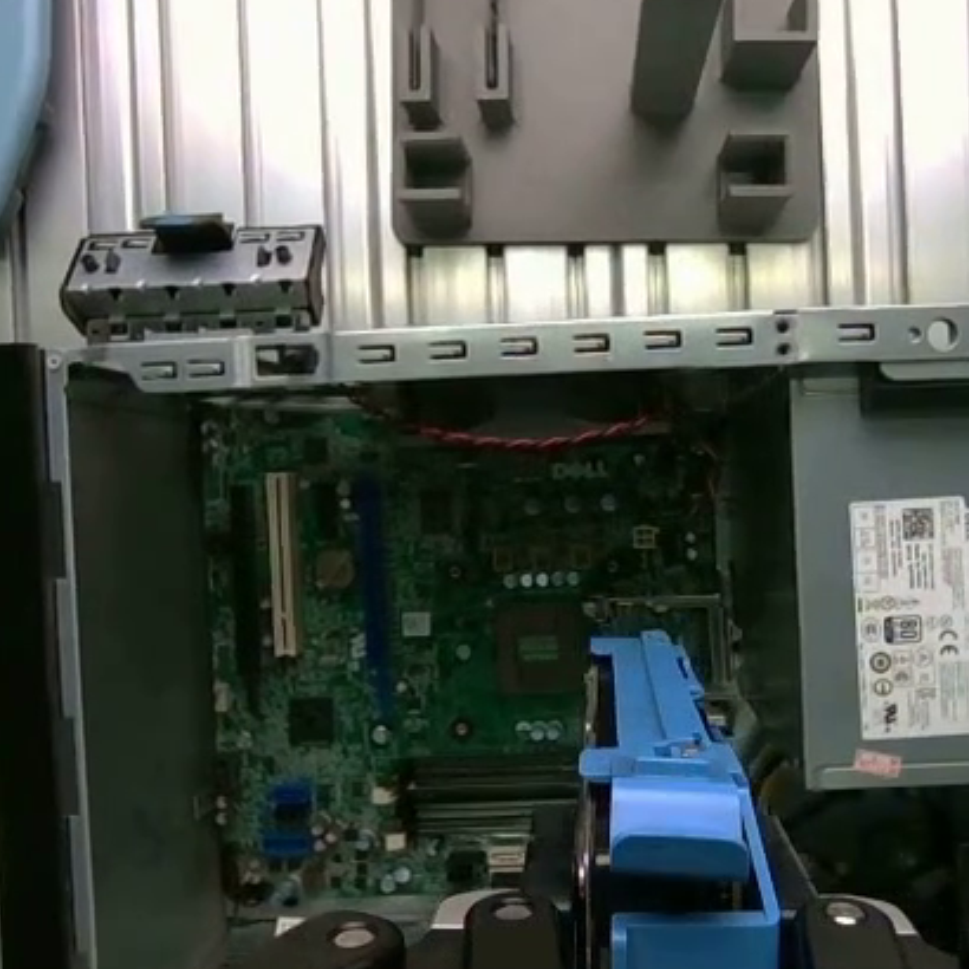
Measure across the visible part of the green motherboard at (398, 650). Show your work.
True size: about 24.3 cm
Edges: (212, 657), (725, 638)
Apparent size = sqrt((725 - 212)^2 + (657 - 638)^2) = 513 px
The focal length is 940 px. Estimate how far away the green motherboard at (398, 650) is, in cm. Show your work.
Distance from the camera = focal length * true size / apparent size = 940 * 24.3 / 513 = 44.5 cm
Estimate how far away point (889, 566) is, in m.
0.302
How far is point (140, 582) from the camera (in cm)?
36.0
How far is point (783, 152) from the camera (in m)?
0.418
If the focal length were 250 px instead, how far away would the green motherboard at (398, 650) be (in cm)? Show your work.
Distance from the camera = focal length * true size / apparent size = 250 * 24.3 / 513 = 11.8 cm
